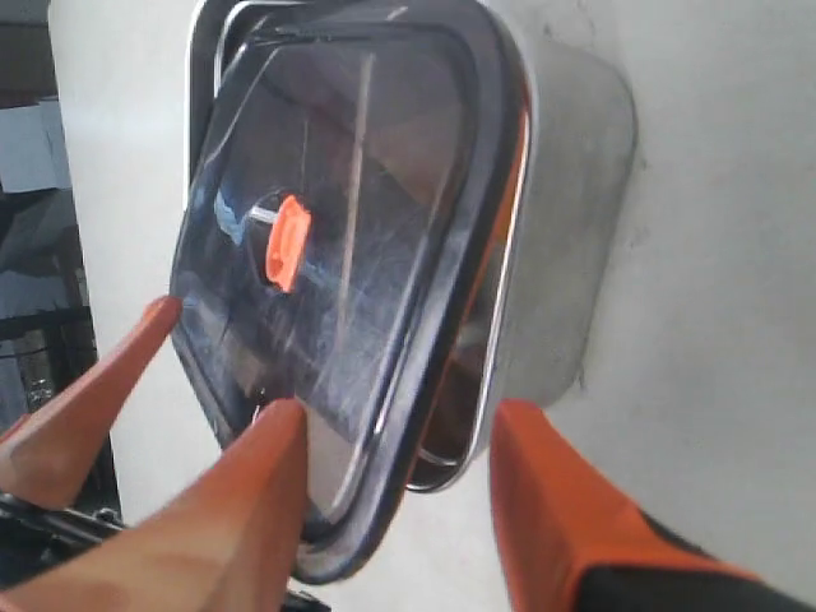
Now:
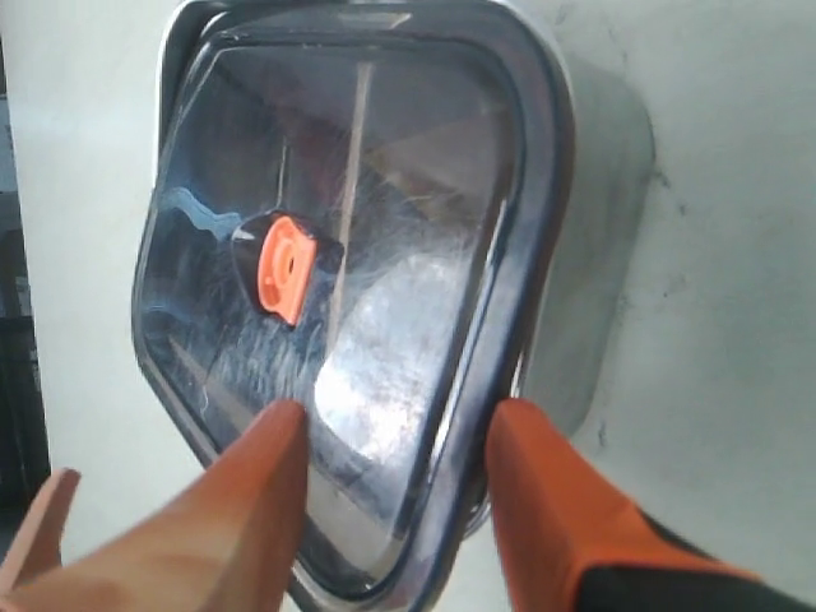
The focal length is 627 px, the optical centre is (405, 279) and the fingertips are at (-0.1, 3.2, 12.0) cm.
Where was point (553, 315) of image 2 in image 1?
[528, 288]
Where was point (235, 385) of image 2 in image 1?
[239, 348]
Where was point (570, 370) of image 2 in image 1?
[554, 331]
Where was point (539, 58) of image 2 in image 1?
[498, 43]
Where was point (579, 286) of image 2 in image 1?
[558, 259]
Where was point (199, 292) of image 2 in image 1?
[220, 269]
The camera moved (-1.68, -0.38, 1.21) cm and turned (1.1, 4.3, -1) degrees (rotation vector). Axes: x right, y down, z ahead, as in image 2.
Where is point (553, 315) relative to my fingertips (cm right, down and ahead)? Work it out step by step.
Match in image 1: (528, 288)
Lens distortion: small
With the camera's turn undone = (528, 288) rotated by (-1.1, -4.3, 1) degrees = (480, 302)
Shift in x = 480 − 553 = -73 px
Pixels from centre = 480 − 405 = 75 px
Depth = (focal length × move right − pixels from centre × move ahead) ÷ shift = (627 × (-1.68) − 75 × 1.21) ÷ (-73) = (-1053.36 − 90.75) ÷ (-73) = -1144.11 ÷ (-73) = 15.7 cm
Right of the camera = (x − centre x) × depth ÷ focal length = (553 − 405) × 15.7 ÷ 627 = 3.7 cm
Down from the camera = (y − centre y) × depth ÷ focal length = (315 − 279) × 15.7 ÷ 627 = 0.9 cm
From the fingertips = (right, down, depth) − fingertips = (3.7, 0.9, 15.7) − (-0.1, 3.2, 12.0) = (3.8, -2.3, 3.7) cm
Between the fingers? no
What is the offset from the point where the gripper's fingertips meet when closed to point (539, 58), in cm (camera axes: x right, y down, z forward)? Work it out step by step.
Match in image 1: (498, 43)
Lens distortion: small
With the camera's turn undone = (498, 43) rotated by (-1.1, -4.3, 1) degrees = (454, 60)
Shift in x = 454 − 539 = -85 px
Pixels from centre = 454 − 405 = 49 px
Depth = (focal length × move right − pixels from centre × move ahead) ÷ shift = (627 × (-1.68) − 49 × 1.21) ÷ (-85) = (-1053.36 − 59.29) ÷ (-85) = -1112.65 ÷ (-85) = 13.1 cm
Right of the camera = (x − centre x) × depth ÷ focal length = (539 − 405) × 13.1 ÷ 627 = 2.8 cm
Down from the camera = (y − centre y) × depth ÷ focal length = (58 − 279) × 13.1 ÷ 627 = -4.6 cm
From the fingertips = (right, down, depth) − fingertips = (2.8, -4.6, 13.1) − (-0.1, 3.2, 12.0) = (2.9, -7.8, 1.1) cm
Between the fingers? no
